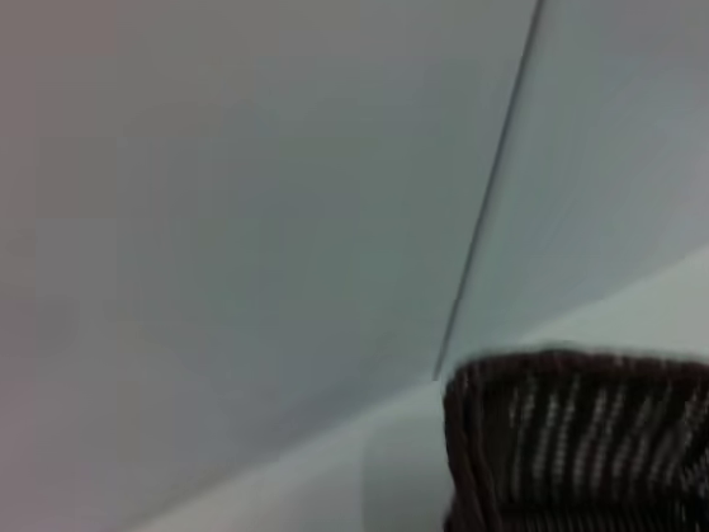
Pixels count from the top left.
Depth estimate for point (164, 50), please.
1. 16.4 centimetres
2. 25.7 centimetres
2. 25.7 centimetres
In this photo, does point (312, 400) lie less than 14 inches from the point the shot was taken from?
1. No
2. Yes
1. No
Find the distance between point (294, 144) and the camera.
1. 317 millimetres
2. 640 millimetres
1. 317 millimetres
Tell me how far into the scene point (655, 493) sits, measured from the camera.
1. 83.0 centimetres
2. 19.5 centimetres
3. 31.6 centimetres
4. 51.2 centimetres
4. 51.2 centimetres
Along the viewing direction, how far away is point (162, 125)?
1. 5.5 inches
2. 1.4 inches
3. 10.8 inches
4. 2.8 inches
3. 10.8 inches
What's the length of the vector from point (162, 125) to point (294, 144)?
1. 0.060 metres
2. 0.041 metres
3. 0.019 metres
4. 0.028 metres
1. 0.060 metres
